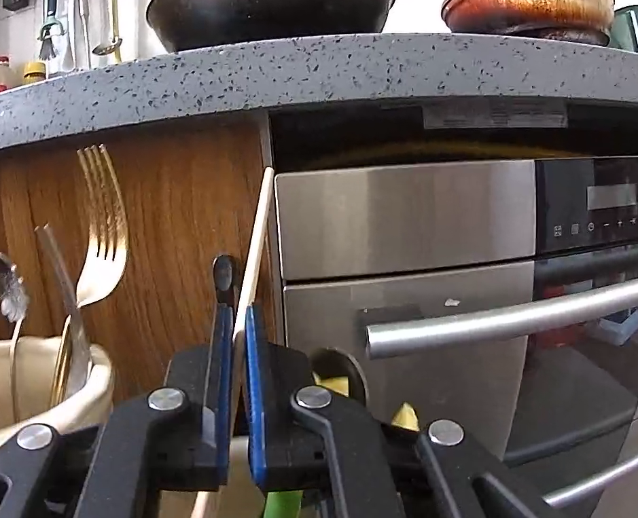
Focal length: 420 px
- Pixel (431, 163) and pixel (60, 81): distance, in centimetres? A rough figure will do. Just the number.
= 26
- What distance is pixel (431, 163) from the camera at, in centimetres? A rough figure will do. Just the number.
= 28
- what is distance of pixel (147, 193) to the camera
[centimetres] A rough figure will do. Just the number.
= 27
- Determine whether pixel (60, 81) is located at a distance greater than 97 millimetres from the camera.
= Yes.
